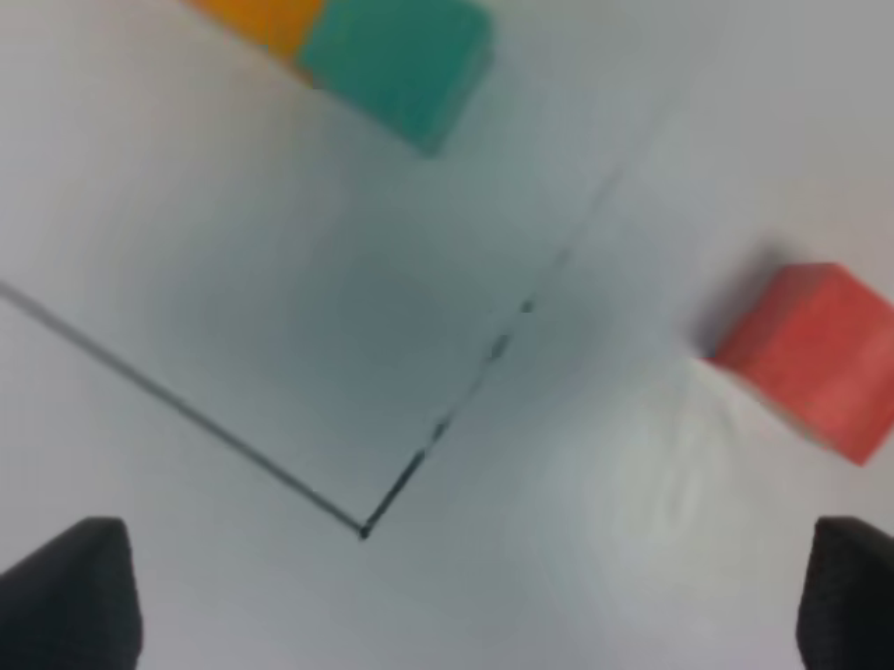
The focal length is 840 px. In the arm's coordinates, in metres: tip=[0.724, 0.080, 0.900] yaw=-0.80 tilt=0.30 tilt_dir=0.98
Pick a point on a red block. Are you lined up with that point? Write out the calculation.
Red block: pixel (815, 345)
Going straight down, the gripper lands at: (492, 379)
Offset right in the image ≈ 0.088 m
Offset up in the image ≈ 0.015 m
Image right, in the arm's axes = (cos(yaw), sin(yaw)) = (cos(-0.80), sin(-0.80)) = (0.697, -0.717)
Image up, in the arm's axes = (-sin(yaw), cos(yaw)) = (0.717, 0.697)
Move = offset right · image right + offset up · image up = 0.088 · (0.697, -0.717) + 0.015 · (0.717, 0.697) = (0.072, -0.053) m
New position = tip + move = (0.724, 0.080) + (0.072, -0.053) = (0.796, 0.027) m
Distance to move = √(0.072² + (-0.053)²) = 0.089 m
Lined up (within 0.02 m)? 0.089 ≥ 0.02, so no
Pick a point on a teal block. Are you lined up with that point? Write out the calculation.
Teal block: pixel (405, 59)
Going straight down, the gripper lands at: (492, 379)
Offset right in the image ≈ -0.023 m
Offset up in the image ≈ 0.095 m
Image right, in the arm's axes = (cos(yaw), sin(yaw)) = (cos(-0.80), sin(-0.80)) = (0.697, -0.717)
Image up, in the arm's axes = (-sin(yaw), cos(yaw)) = (0.717, 0.697)
Move = offset right · image right + offset up · image up = -0.023 · (0.697, -0.717) + 0.095 · (0.717, 0.697) = (0.052, 0.083) m
New position = tip + move = (0.724, 0.080) + (0.052, 0.083) = (0.776, 0.163) m
Distance to move = √(0.052² + 0.083²) = 0.098 m
Lined up (within 0.02 m)? 0.098 ≥ 0.02, so no
